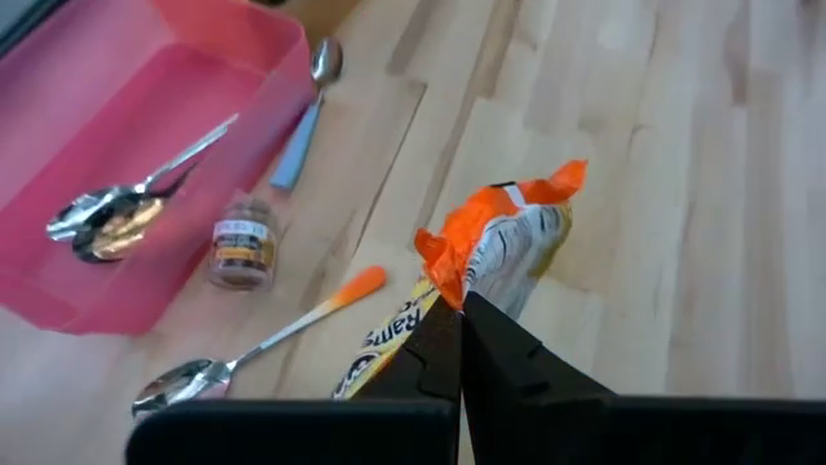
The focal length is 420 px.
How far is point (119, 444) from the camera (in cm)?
25.5
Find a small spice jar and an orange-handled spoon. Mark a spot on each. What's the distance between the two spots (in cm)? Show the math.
Small spice jar: pixel (241, 242), depth ≈ 26.5 cm
Orange-handled spoon: pixel (358, 287), depth ≈ 29.0 cm
Gap in the image plane ≈ 7.7 cm
Depth gap = 29.0 - 26.5 = 2.5 cm
Straight-line distance = sqrt(gap in the image plane^2 + depth gap^2) = sqrt(7.7^2 + 2.5^2) = 8.1 cm
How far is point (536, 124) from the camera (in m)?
0.35
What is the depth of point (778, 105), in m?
0.35
